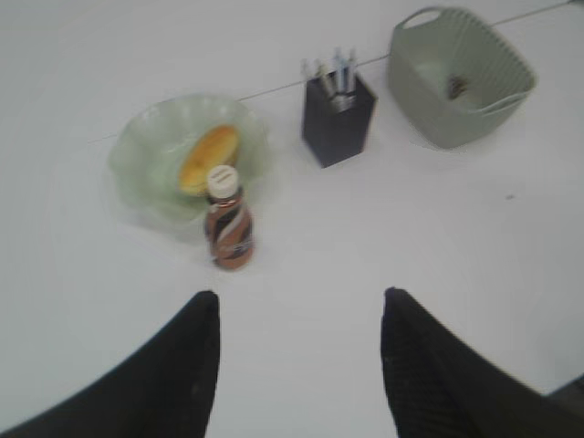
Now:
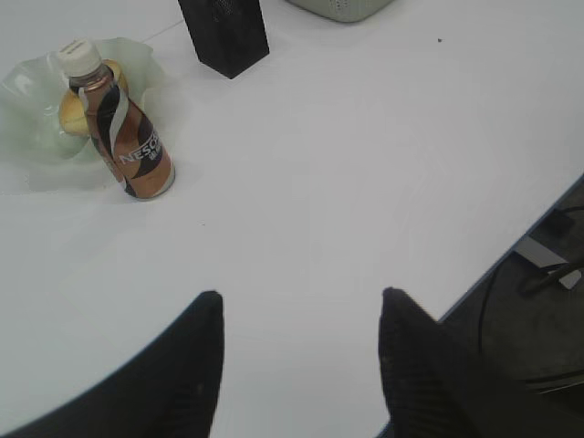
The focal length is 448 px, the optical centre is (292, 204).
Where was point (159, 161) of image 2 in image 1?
[246, 251]
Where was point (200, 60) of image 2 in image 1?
[302, 139]
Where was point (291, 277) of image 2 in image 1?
[322, 392]
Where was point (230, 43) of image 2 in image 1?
[334, 146]
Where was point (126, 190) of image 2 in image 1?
[214, 260]
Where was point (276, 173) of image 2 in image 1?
[335, 285]
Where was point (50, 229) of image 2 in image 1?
[146, 268]
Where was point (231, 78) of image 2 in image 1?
[323, 168]
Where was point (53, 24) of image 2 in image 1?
[184, 42]
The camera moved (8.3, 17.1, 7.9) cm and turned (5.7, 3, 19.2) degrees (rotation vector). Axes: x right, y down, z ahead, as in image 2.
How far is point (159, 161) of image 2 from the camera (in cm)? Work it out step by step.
Same point in image 1: (246, 251)
Lens distortion: small
Corrected for the turn = (246, 251) rotated by (-5.7, -3, -19.2) degrees = (248, 313)
Disparity in y = 313 - 161 = 152 px
Pixels from centre = 313 - 204 = 109 px
Depth = (focal length × move down - pixels from centre × move ahead) / disparity = (448 × 17.1 - 109 × 7.9) / 152 = (7660.8 - 861.1) / 152 = 6799.7 / 152 = 44.7 cm
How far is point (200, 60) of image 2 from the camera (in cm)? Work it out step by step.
Same point in image 1: (302, 139)
Lens distortion: small
Corrected for the turn = (302, 139) rotated by (-5.7, -3, -19.2) degrees = (265, 187)
Disparity in y = 187 - 60 = 127 px
Pixels from centre = 187 - 204 = -17 px
Depth = (focal length × move down - pixels from centre × move ahead) / disparity = (448 × 17.1 - (-17) × 7.9) / 127 = (7660.8 - (-134.3)) / 127 = 7795.1 / 127 = 61.4 cm
